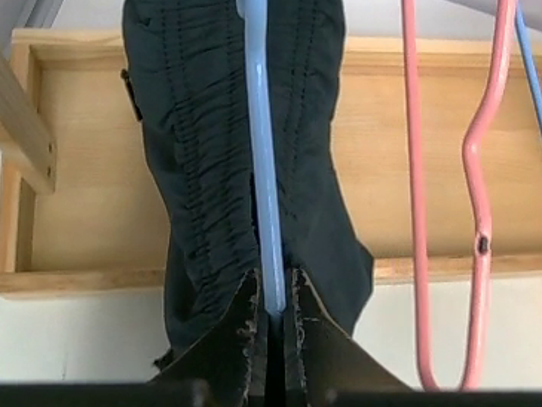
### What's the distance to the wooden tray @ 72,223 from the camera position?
513 mm.

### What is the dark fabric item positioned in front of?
The dark fabric item is in front of a light wooden structure with a raised edge.

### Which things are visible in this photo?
The photo shows a dark piece of fabric, blue and pink rods, a wooden frame, a pale surface and the dark jaws of a gripper.

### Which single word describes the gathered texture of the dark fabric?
Ruched

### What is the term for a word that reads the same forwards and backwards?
A palindrome

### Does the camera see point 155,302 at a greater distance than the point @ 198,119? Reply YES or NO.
YES.

